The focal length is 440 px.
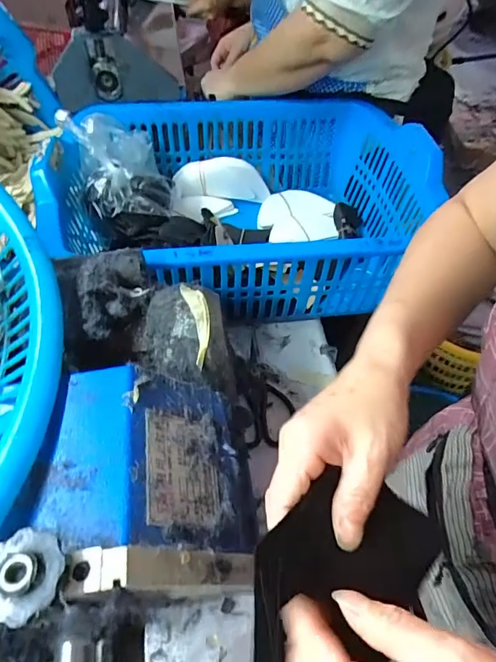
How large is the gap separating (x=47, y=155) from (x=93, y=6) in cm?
23.8

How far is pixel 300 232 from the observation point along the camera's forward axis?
2.601 ft

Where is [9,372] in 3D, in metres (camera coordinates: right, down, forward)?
(-0.180, 0.031, 0.336)

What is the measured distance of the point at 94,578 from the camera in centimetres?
23.3

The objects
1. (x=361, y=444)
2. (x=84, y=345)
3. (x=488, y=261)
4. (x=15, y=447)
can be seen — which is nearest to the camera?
(x=361, y=444)

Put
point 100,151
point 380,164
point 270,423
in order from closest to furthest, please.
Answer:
point 270,423, point 100,151, point 380,164

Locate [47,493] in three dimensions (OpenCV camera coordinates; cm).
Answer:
(-12.6, 10.2, 27.9)

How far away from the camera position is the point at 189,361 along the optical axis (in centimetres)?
41.1

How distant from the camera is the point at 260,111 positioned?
74.1 centimetres

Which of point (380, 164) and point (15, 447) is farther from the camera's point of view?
point (380, 164)

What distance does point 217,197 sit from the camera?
0.827 m

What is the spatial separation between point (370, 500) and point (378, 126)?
68.5 cm

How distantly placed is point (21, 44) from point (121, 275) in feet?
2.318

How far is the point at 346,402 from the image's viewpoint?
0.813 ft

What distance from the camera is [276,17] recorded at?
28.15 inches

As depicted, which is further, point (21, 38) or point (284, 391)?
point (21, 38)

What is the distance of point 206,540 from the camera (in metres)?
0.293

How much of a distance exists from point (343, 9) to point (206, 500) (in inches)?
23.65

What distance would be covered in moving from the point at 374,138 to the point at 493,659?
731mm

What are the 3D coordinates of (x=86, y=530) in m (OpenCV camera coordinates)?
(-0.096, 0.118, 0.264)

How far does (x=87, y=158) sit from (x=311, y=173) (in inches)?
15.70

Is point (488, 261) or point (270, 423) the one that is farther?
point (270, 423)

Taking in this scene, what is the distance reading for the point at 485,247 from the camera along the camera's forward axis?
0.340 m
